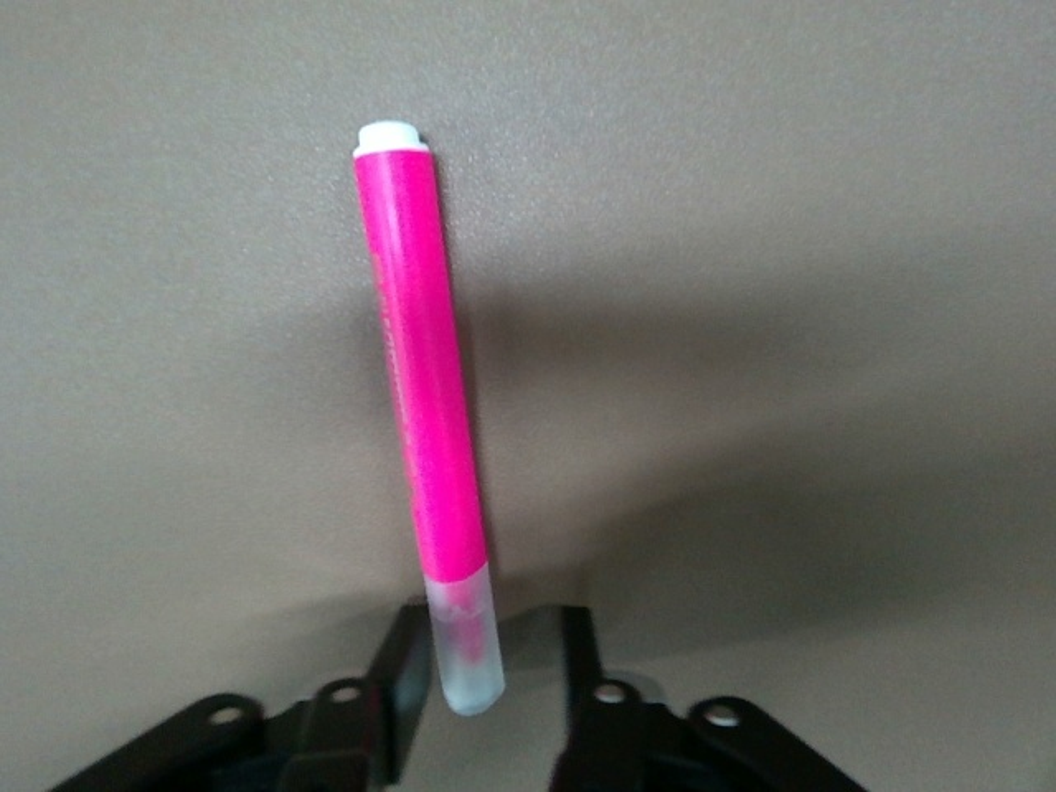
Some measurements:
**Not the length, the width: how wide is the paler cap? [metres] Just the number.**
0.015

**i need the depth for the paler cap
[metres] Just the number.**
0.149

